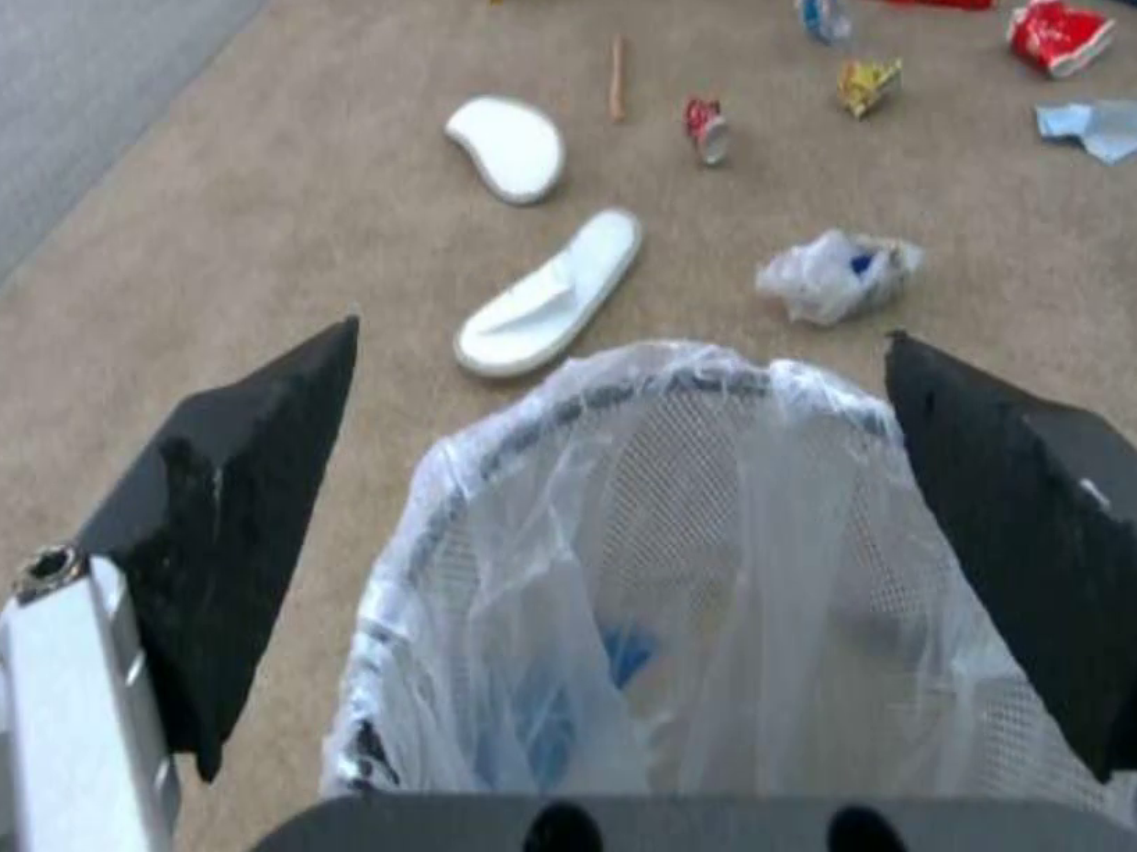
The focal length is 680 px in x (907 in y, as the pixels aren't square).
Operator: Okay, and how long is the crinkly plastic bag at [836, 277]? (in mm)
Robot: I'd guess 137 mm.
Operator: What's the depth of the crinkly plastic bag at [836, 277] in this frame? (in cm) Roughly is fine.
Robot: That's 66 cm.
